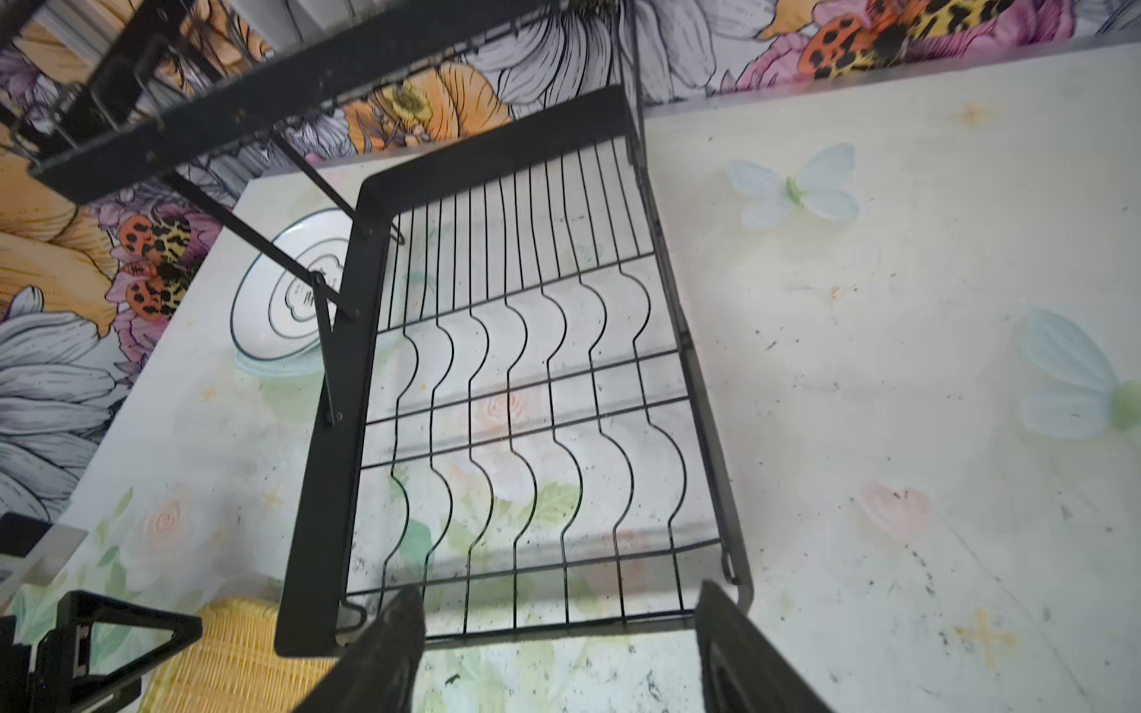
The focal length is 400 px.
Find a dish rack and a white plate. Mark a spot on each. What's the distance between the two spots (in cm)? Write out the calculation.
Dish rack: at (517, 479), depth: about 31.7 cm
White plate: at (271, 315), depth: about 49.0 cm
Gap in the image plane: about 35.2 cm
Depth gap = 49.0 - 31.7 = 17.3 cm
Distance = sqrt(gap in the image plane^2 + depth gap^2) = sqrt(35.2^2 + 17.3^2) = 39.2 cm
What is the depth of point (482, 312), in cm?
38.1
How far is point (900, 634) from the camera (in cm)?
22.3
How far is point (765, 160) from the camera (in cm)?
36.9
